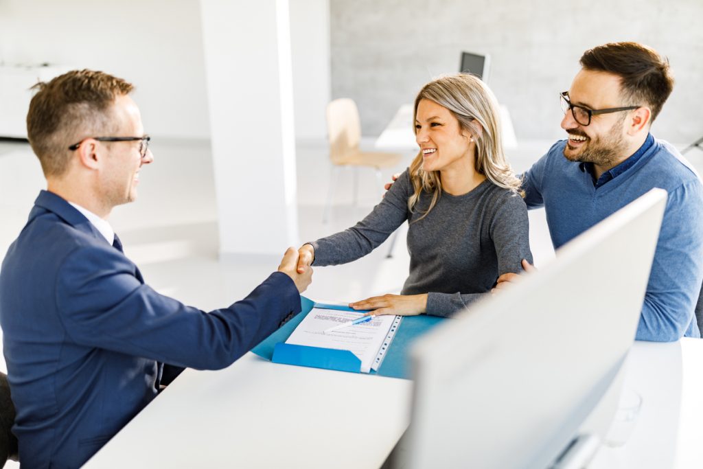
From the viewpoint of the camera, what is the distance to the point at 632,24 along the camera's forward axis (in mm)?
6219

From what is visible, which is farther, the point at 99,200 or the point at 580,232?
the point at 580,232

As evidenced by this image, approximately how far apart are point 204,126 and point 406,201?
220 inches

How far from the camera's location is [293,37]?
684 cm

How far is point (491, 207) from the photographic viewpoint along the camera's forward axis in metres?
1.87

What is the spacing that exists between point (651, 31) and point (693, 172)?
17.3 feet

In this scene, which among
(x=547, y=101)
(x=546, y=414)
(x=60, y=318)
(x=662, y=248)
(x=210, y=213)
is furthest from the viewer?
(x=547, y=101)

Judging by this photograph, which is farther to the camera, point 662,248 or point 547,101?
point 547,101

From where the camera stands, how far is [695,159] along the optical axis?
6051 millimetres

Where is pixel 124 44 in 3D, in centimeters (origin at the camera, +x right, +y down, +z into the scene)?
(-256, -214, 711)

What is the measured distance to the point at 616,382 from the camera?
101 cm

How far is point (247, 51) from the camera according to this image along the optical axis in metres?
3.61

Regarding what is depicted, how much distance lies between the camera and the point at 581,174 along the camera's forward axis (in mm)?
1881

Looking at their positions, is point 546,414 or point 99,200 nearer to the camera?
point 546,414

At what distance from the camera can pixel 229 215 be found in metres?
3.94

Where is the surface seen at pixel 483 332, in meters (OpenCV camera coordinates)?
(0.11, 0.08, 0.54)

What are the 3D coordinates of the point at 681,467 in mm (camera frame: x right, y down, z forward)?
(613, 432, 1169)

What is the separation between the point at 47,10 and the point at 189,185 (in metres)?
3.23

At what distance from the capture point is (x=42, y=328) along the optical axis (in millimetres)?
1217

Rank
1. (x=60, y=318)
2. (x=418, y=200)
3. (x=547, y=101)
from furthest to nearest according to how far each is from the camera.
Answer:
(x=547, y=101) → (x=418, y=200) → (x=60, y=318)

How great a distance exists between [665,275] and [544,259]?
2374 mm

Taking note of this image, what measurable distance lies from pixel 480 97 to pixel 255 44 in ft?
6.76

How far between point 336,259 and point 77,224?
0.89 meters
